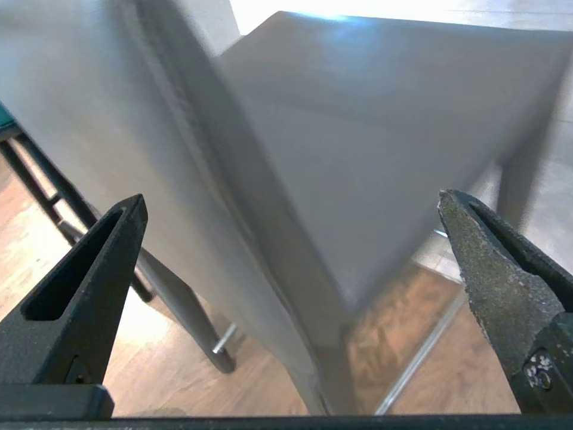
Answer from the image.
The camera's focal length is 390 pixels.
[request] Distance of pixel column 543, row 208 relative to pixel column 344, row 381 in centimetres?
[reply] 81.8 cm
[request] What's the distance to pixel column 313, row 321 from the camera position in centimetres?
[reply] 23.1 cm
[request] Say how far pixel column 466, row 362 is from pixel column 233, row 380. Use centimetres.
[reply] 46.1 cm
